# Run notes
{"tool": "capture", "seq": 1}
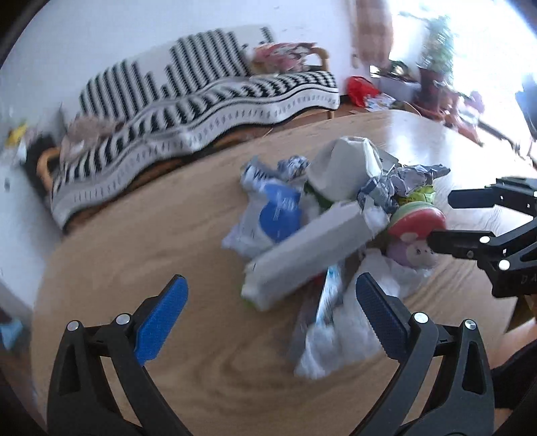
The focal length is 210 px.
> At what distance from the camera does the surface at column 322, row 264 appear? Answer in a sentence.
The surface at column 322, row 264 lies at roughly 13.7 cm from the camera.
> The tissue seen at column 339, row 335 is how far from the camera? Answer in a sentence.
The z-distance from the camera to the tissue seen at column 339, row 335 is 12.5 cm.
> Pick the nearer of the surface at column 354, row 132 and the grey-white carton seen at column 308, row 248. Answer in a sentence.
Depth-wise, of the surface at column 354, row 132 and the grey-white carton seen at column 308, row 248, the nearer is the grey-white carton seen at column 308, row 248.
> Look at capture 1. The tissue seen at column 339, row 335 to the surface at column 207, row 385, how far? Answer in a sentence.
The Euclidean distance from the tissue seen at column 339, row 335 to the surface at column 207, row 385 measures 12.1 cm.
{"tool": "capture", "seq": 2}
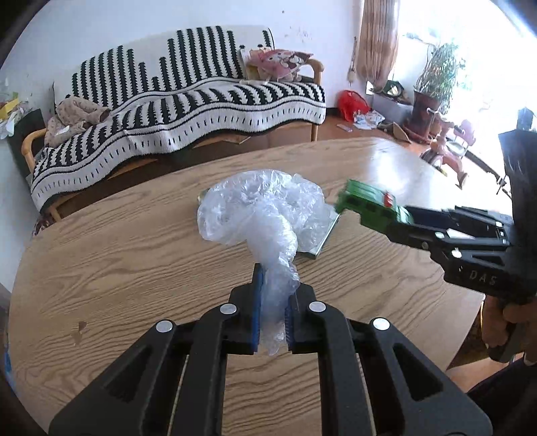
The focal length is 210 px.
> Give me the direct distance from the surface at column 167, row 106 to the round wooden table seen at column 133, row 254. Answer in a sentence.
From the surface at column 167, row 106 to the round wooden table seen at column 133, row 254 it is 75.9 cm.
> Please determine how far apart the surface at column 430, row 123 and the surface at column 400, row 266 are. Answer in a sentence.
The distance of the surface at column 430, row 123 from the surface at column 400, row 266 is about 245.8 cm.
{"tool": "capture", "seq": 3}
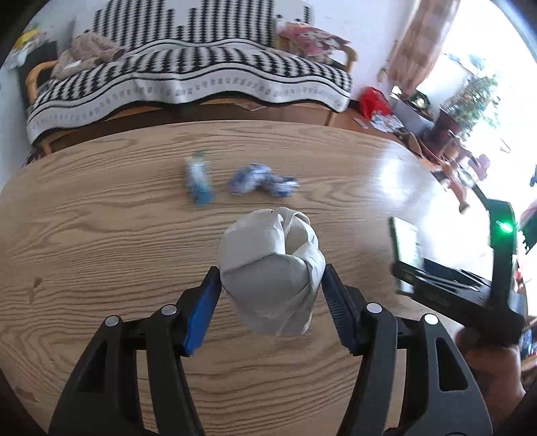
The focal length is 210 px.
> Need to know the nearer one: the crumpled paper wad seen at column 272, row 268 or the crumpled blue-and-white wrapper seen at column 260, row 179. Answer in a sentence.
Weighing the crumpled paper wad seen at column 272, row 268 against the crumpled blue-and-white wrapper seen at column 260, row 179 for camera distance, the nearer is the crumpled paper wad.
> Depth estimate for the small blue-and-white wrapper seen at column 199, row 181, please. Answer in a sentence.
The distance from the camera to the small blue-and-white wrapper seen at column 199, row 181 is 23.2 cm.
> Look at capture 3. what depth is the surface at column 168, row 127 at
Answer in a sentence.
The range from the camera to the surface at column 168, row 127 is 31.9 cm.
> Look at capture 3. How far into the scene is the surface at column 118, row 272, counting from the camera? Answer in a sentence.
The distance between the lens and the surface at column 118, row 272 is 16.6 cm.
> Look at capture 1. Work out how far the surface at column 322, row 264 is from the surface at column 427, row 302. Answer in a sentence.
The 3D distance between the surface at column 322, row 264 and the surface at column 427, row 302 comes to 13.1 cm.
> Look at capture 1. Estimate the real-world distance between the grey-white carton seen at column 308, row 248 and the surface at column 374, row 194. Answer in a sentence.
Between the grey-white carton seen at column 308, row 248 and the surface at column 374, row 194, the distance is 8.6 cm.
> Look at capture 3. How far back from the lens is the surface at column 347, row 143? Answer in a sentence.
The image puts the surface at column 347, row 143 at a depth of 41.6 cm.
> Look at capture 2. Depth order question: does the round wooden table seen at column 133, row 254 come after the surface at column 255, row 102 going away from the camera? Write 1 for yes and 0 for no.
0
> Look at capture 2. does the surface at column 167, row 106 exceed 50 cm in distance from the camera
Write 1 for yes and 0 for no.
1
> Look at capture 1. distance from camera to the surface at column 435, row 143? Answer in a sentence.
The camera is separated from the surface at column 435, row 143 by 35.6 cm.
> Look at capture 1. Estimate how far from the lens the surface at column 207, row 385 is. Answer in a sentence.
The surface at column 207, row 385 is at a depth of 12.9 cm.
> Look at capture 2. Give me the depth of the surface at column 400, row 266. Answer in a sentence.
The distance between the lens and the surface at column 400, row 266 is 25.2 cm.
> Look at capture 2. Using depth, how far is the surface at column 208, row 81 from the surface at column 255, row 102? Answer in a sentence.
The estimated distance from the surface at column 255, row 102 to the surface at column 208, row 81 is 51.7 cm.
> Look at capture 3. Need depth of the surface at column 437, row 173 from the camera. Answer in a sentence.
In camera coordinates, the surface at column 437, row 173 has a depth of 115.1 cm.
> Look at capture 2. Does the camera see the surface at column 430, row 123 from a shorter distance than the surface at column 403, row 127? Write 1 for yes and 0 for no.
1
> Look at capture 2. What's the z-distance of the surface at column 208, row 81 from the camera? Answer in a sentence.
The surface at column 208, row 81 is at a depth of 106.7 cm.
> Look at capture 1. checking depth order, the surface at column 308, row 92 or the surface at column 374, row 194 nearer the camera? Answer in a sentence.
Measured from the camera, the closer of the surface at column 308, row 92 and the surface at column 374, row 194 is the surface at column 374, row 194.
